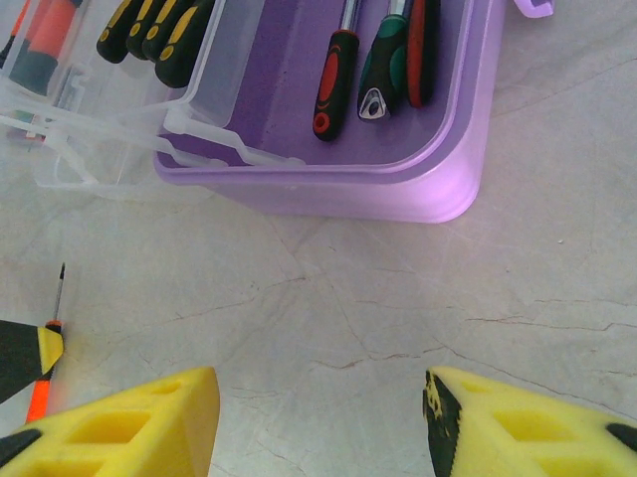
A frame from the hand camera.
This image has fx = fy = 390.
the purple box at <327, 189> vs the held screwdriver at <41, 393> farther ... the held screwdriver
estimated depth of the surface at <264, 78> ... 11 in
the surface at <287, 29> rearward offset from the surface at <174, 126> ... 5 in
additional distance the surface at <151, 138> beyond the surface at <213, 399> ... 4 in
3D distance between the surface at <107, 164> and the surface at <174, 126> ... 10 in
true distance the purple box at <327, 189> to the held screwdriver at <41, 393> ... 12 in
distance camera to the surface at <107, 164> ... 14 in
